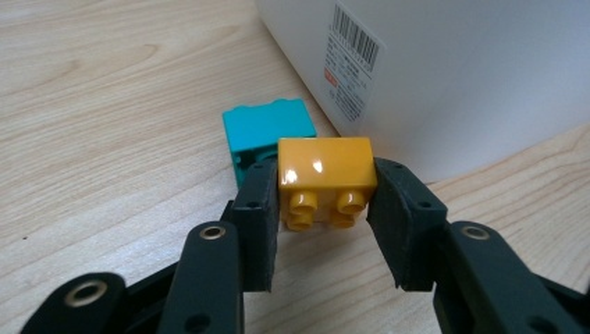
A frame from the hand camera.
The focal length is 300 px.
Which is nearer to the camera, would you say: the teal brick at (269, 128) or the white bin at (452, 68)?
That's the white bin.
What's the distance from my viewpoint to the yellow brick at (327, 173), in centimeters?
Estimated at 8.6 centimeters.
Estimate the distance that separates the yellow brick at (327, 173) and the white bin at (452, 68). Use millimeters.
Roughly 42 millimeters.
